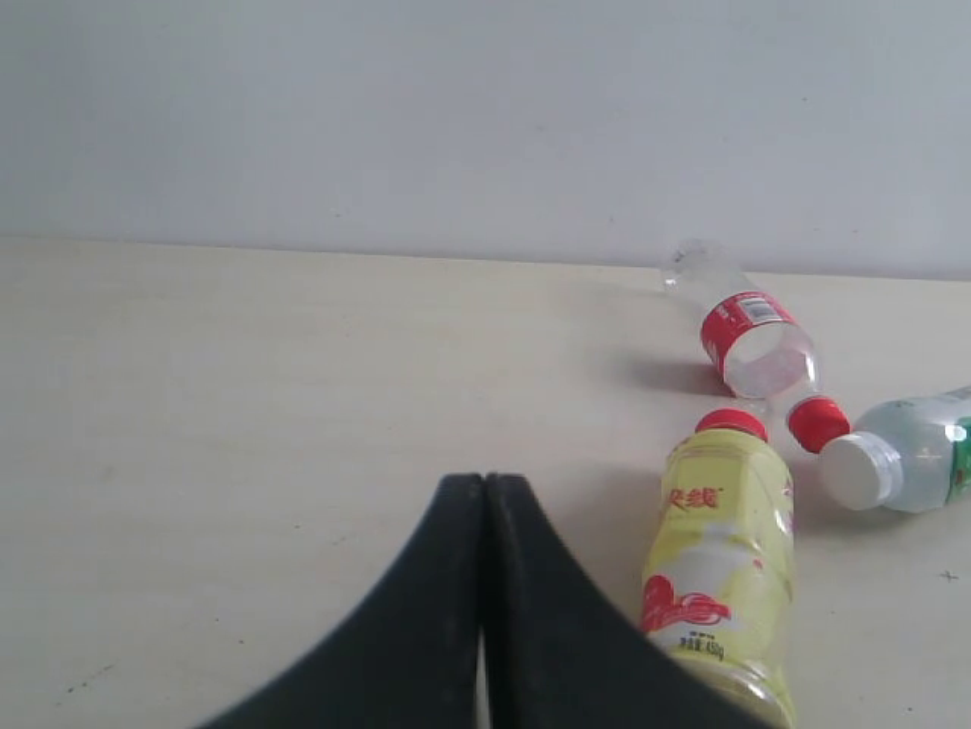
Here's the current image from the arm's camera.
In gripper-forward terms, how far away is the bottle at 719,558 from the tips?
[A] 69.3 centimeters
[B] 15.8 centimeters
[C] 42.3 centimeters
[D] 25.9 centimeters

B

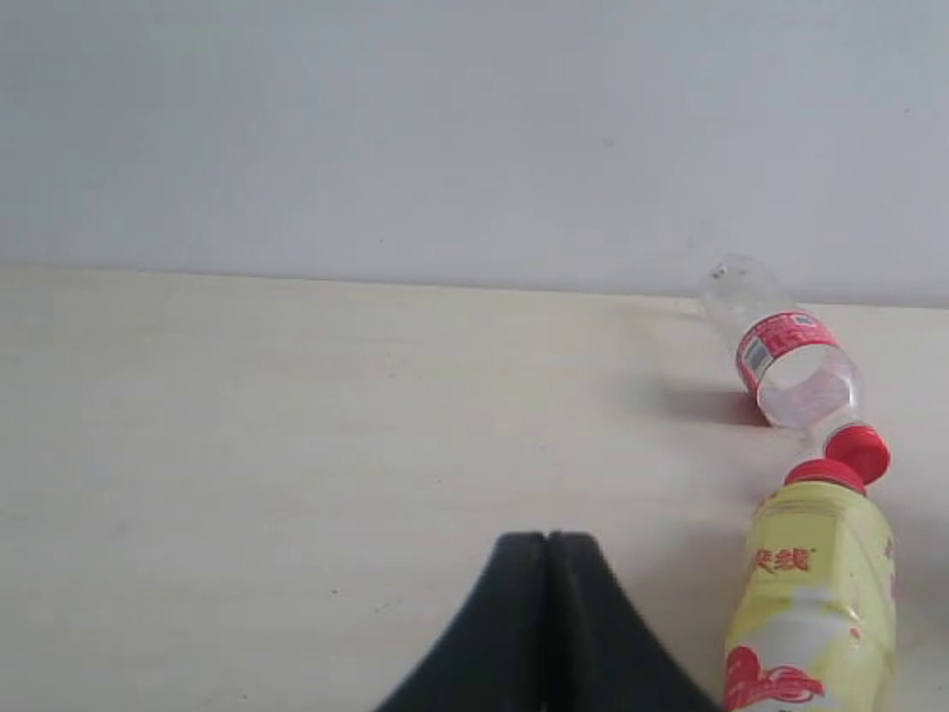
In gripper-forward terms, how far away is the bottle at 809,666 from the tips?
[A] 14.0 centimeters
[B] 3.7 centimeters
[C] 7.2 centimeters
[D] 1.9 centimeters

A

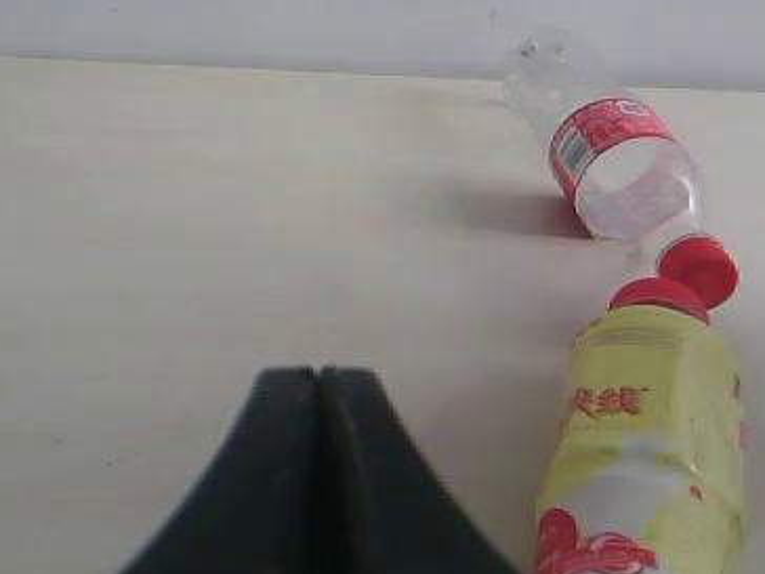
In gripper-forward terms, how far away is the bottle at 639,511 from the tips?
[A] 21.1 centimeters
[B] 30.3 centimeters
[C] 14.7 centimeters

C

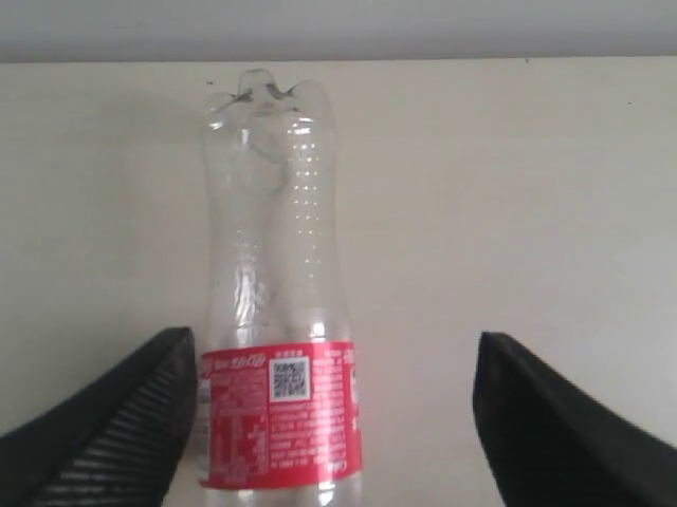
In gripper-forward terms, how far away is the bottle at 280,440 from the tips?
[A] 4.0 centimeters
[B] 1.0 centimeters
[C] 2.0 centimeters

A

